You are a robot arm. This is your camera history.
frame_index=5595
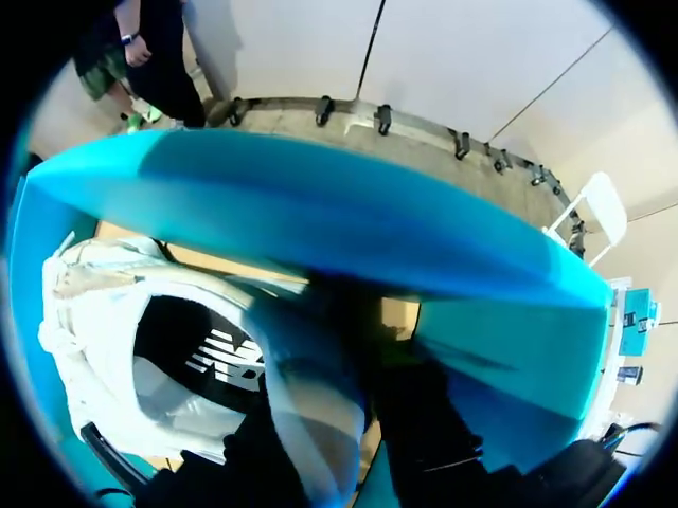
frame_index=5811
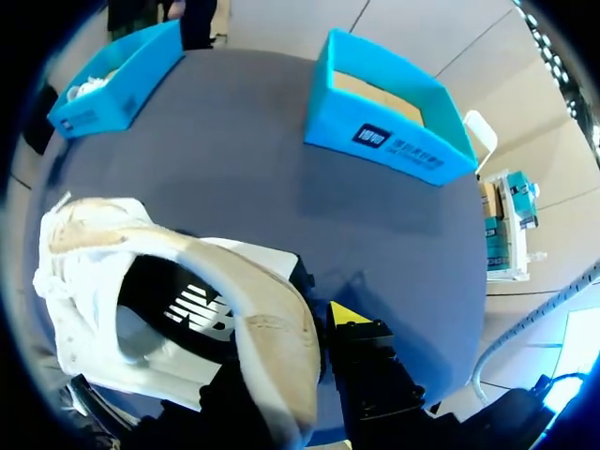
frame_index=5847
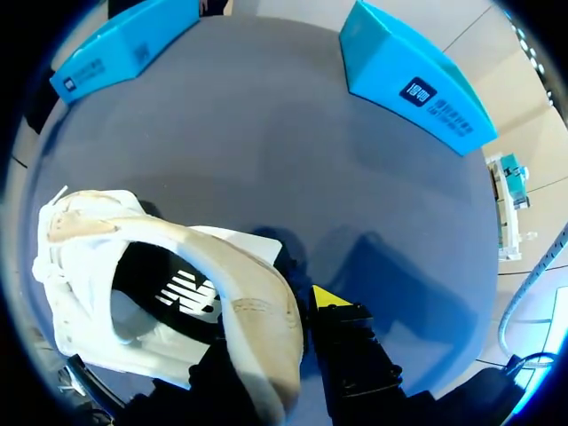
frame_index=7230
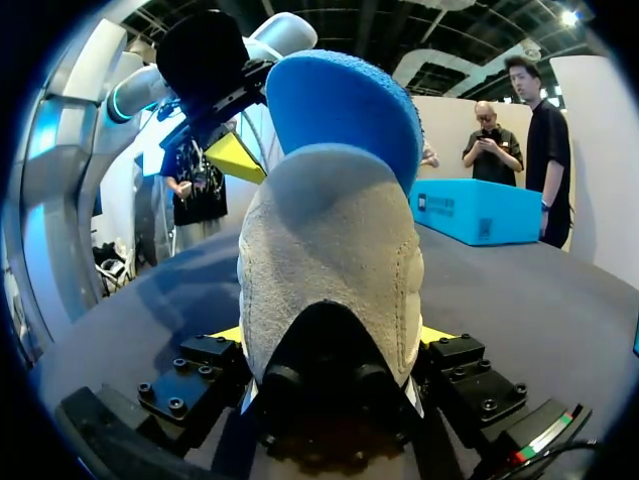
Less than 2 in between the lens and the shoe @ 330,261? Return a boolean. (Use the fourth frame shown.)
False
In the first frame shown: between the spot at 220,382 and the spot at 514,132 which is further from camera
The spot at 514,132
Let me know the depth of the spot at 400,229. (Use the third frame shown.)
Around 9.1 in
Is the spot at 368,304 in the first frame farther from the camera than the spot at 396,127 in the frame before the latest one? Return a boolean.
False
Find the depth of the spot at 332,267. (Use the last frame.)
Around 2.5 in
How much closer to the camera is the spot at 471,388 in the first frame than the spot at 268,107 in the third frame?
5.4 in
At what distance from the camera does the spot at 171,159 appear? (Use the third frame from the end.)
Around 10.5 in
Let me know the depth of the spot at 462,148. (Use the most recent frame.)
Around 61.9 in
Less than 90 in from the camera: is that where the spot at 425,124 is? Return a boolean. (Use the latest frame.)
True
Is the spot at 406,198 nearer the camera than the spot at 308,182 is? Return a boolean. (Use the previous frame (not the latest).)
False
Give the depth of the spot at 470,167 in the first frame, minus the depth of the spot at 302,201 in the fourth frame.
43.0 in
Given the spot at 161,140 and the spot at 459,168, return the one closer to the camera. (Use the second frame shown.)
The spot at 161,140
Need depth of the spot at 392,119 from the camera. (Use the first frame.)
Around 44.0 in
